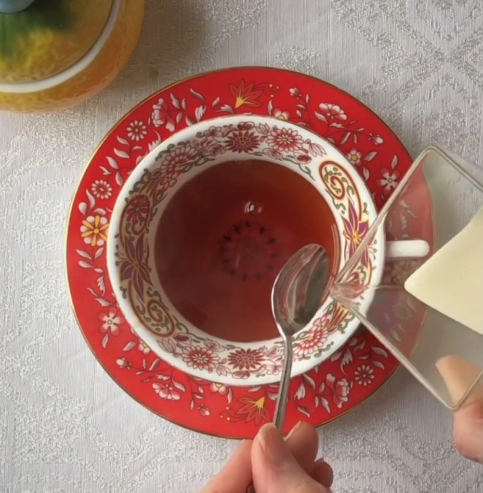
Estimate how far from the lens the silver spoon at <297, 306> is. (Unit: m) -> 0.354
